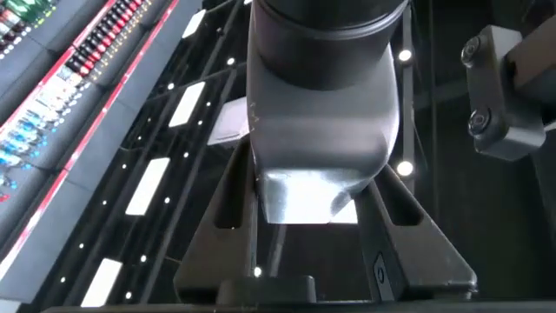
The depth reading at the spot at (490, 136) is 6.9 in.
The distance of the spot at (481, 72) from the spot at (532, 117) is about 1.7 in.
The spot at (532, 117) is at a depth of 6.8 in.
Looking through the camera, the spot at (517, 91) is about 6.9 in away.
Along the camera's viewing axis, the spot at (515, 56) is 7.1 in out.
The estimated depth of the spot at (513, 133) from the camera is 6.6 in.
